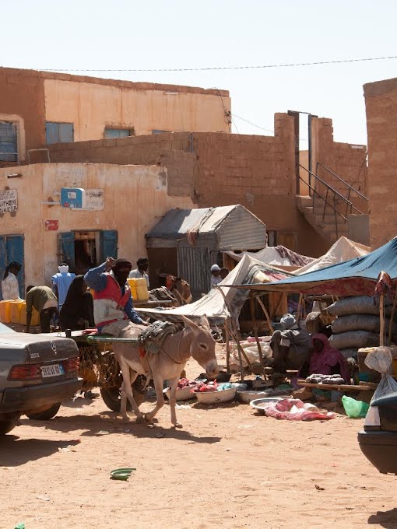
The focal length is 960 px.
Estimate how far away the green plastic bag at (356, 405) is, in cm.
1142.2
